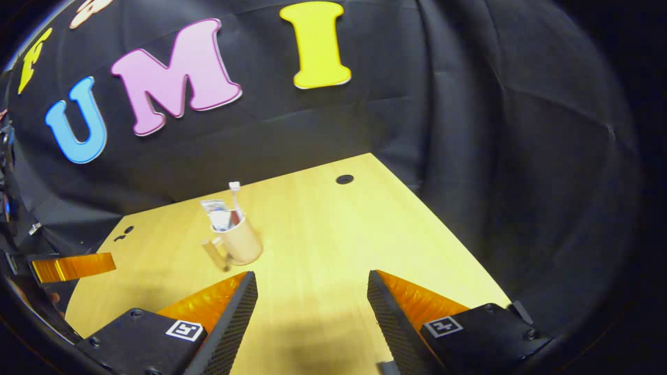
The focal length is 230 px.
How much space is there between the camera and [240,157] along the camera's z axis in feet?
2.21

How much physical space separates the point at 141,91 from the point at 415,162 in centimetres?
94.1

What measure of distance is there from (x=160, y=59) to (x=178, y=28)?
0.12 m

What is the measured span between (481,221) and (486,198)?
3.79 inches

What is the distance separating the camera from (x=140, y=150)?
1.709 ft

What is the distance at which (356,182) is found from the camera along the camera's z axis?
0.65m

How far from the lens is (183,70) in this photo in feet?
1.39

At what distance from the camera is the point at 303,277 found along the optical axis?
371 millimetres

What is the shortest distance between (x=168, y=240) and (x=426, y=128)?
90.3 centimetres

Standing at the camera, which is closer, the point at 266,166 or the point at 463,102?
the point at 463,102

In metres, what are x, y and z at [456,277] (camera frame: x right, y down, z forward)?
(0.211, 0.171, 0.309)

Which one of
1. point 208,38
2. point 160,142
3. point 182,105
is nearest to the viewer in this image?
point 208,38

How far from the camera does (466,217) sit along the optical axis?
664 millimetres

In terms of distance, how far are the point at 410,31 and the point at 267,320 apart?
881mm

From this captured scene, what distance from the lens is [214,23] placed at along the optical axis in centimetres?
37.1

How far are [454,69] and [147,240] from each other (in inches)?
43.46

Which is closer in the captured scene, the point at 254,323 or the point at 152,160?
the point at 254,323

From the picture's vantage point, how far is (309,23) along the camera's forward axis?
1.464 feet

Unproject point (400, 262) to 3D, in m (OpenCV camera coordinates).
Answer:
(0.123, 0.153, 0.370)

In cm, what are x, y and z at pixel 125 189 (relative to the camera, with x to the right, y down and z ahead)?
(-80.7, 2.2, 59.4)

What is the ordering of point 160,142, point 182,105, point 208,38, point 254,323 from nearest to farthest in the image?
point 254,323
point 208,38
point 182,105
point 160,142

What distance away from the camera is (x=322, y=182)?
0.68 m

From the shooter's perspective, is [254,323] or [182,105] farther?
[182,105]
